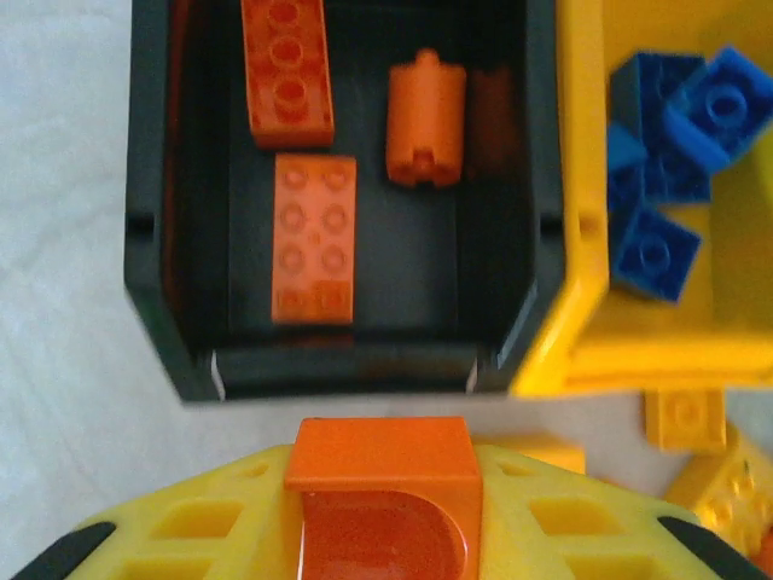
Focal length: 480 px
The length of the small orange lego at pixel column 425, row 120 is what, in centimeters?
about 5.0 centimeters

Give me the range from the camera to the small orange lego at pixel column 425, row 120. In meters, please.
about 0.180 meters

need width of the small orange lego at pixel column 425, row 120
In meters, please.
about 0.030 meters

